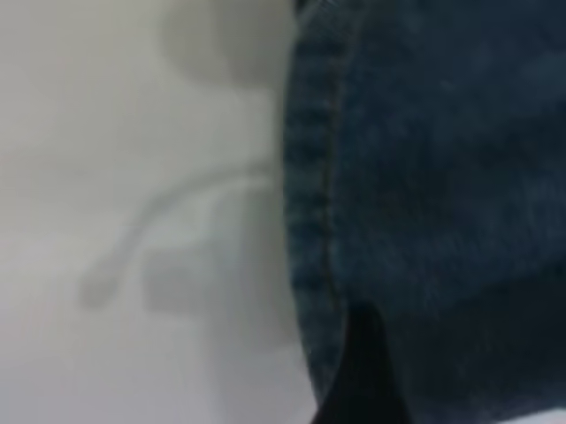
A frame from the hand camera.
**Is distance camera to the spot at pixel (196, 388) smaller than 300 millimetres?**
yes

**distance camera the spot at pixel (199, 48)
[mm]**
approx. 167 millimetres

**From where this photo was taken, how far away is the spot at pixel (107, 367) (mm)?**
approx. 175 millimetres

